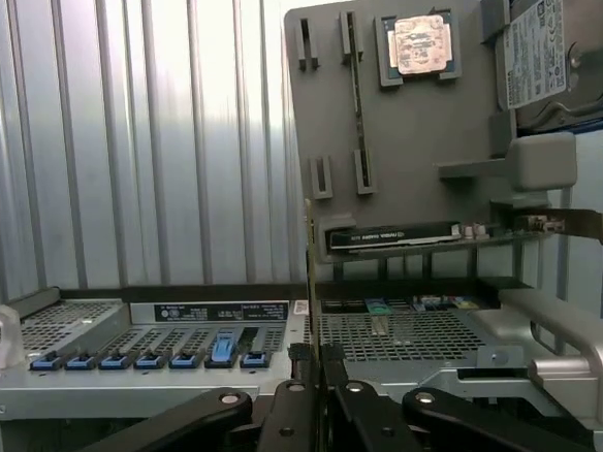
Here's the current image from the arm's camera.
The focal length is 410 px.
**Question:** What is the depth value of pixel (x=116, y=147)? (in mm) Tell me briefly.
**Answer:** Seen from the camera, pixel (x=116, y=147) lies at a depth of 361 millimeters.

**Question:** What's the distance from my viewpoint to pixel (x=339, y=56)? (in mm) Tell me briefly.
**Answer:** Pixel (x=339, y=56) is at a depth of 338 millimeters.

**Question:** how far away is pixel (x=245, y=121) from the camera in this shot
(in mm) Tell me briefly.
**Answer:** The range from the camera to pixel (x=245, y=121) is 356 millimeters.

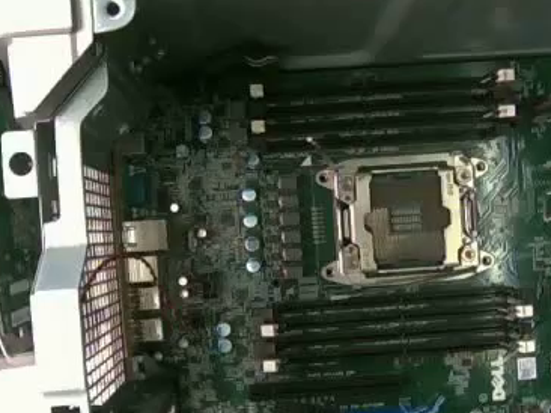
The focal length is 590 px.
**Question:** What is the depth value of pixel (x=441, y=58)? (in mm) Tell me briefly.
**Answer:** Seen from the camera, pixel (x=441, y=58) lies at a depth of 355 millimeters.

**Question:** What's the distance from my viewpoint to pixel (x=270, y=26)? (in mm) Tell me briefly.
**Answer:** Pixel (x=270, y=26) is at a depth of 289 millimeters.

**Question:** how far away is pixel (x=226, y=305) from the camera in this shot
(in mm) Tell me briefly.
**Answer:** The range from the camera to pixel (x=226, y=305) is 353 millimeters.

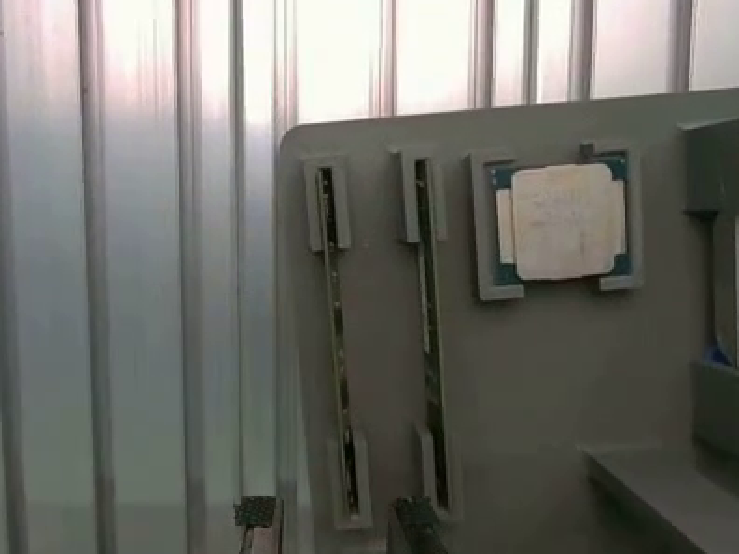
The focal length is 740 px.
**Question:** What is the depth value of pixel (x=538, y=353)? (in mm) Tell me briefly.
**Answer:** Seen from the camera, pixel (x=538, y=353) lies at a depth of 307 millimeters.

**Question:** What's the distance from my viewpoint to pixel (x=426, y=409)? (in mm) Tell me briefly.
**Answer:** Pixel (x=426, y=409) is at a depth of 302 millimeters.

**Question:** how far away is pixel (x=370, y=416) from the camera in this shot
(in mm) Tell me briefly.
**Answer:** The range from the camera to pixel (x=370, y=416) is 301 millimeters.

